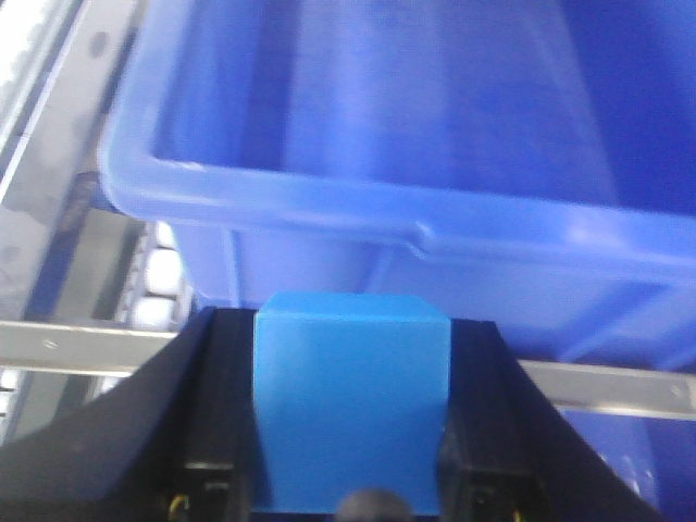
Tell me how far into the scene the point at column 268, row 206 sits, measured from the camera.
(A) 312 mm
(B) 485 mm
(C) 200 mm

(C)

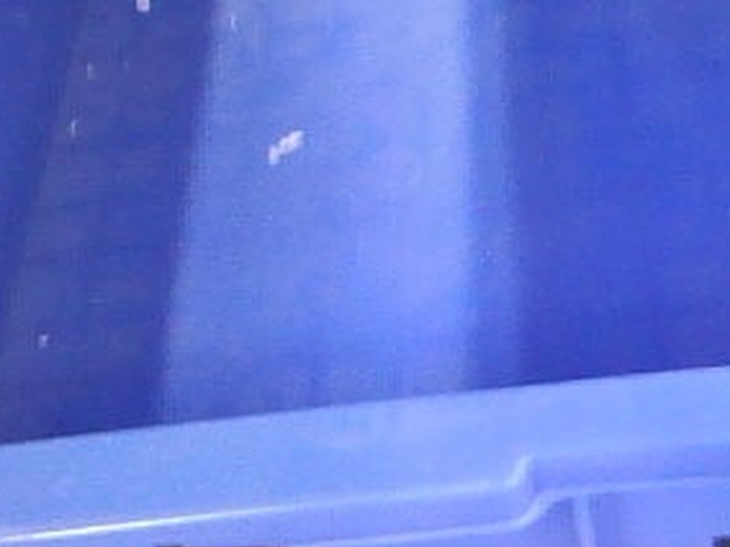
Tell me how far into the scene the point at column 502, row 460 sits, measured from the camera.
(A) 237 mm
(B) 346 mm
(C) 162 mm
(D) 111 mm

(A)

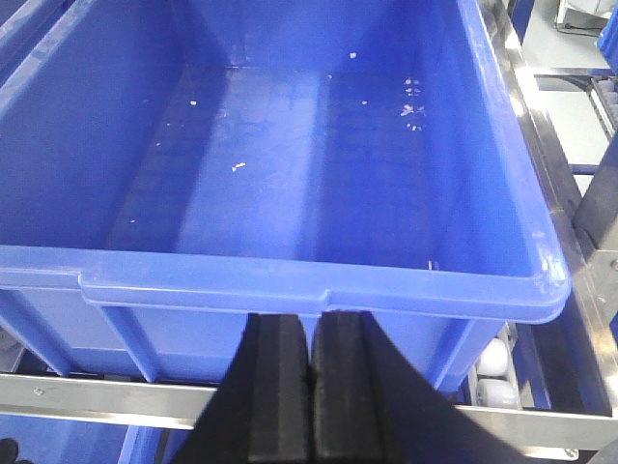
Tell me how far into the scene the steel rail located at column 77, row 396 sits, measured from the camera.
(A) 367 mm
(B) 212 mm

(A)

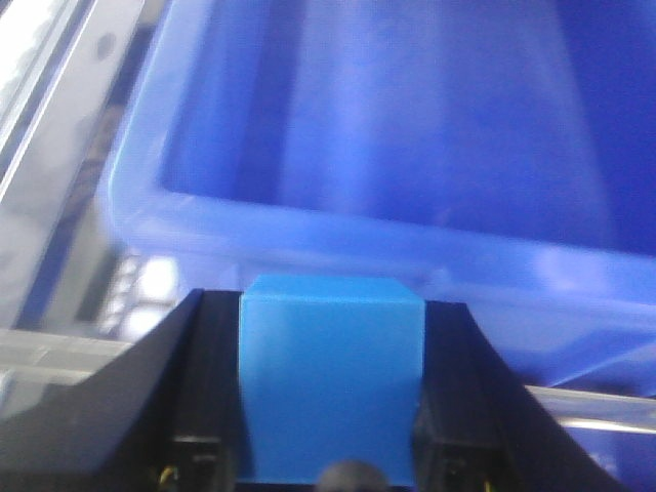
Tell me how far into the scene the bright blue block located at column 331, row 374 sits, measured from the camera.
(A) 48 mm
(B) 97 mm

(B)

